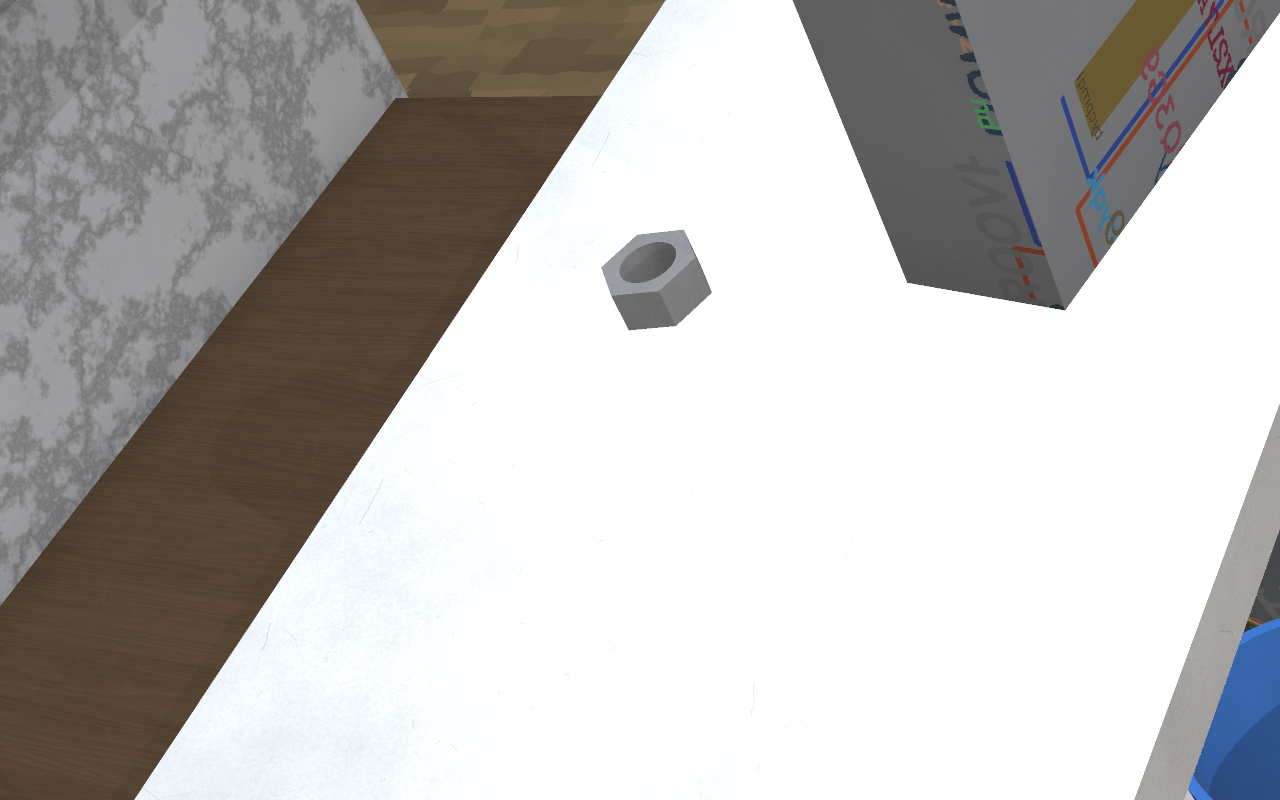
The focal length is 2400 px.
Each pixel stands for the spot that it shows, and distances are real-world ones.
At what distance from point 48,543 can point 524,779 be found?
1181 mm

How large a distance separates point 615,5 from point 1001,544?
3.235 metres

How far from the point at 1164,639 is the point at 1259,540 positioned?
35 millimetres

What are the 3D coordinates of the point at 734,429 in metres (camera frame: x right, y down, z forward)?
(0.018, 0.006, 0.469)

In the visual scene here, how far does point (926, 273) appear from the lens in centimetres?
47.4

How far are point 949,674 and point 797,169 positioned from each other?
0.515 feet

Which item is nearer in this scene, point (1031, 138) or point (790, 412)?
point (1031, 138)

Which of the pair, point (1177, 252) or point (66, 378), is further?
point (66, 378)

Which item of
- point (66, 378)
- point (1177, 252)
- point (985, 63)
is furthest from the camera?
point (66, 378)

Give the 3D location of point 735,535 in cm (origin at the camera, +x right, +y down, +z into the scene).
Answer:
(1.8, 2.5, 44.7)

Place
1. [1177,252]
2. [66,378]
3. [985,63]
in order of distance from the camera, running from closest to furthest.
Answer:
[985,63], [1177,252], [66,378]

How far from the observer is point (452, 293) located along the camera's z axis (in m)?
1.580

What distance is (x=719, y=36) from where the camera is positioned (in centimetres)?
57.7

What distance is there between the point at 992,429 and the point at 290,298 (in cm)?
124.9

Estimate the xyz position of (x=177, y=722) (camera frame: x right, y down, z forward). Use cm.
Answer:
(-26.4, 18.4, 136.9)

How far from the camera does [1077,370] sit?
44.4 centimetres

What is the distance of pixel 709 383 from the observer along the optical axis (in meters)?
0.482

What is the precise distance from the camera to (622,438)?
480 millimetres

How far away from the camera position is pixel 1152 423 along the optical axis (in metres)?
0.427

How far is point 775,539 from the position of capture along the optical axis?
0.442m

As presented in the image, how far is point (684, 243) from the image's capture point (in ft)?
1.648

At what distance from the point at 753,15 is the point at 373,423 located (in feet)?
3.137
